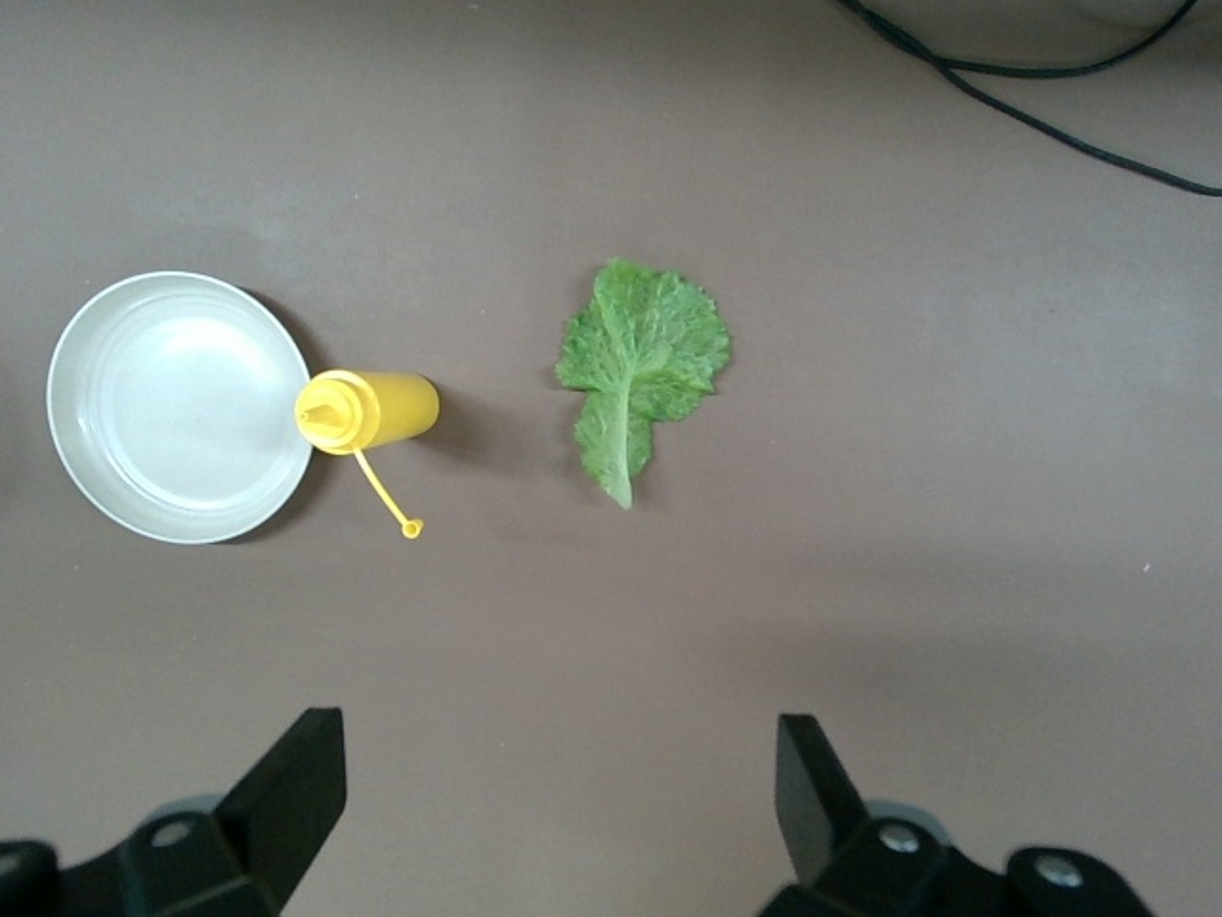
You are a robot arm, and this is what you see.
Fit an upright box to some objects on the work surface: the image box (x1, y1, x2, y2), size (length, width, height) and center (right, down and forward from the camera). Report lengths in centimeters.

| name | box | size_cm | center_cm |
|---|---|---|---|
| yellow squeeze bottle | [294, 369, 439, 539] | [10.3, 4.5, 15.5] | [-13.2, -0.8, 48.1] |
| green lettuce leaf | [556, 260, 729, 508] | [15.3, 11.0, 2.5] | [1.2, -6.3, 53.5] |

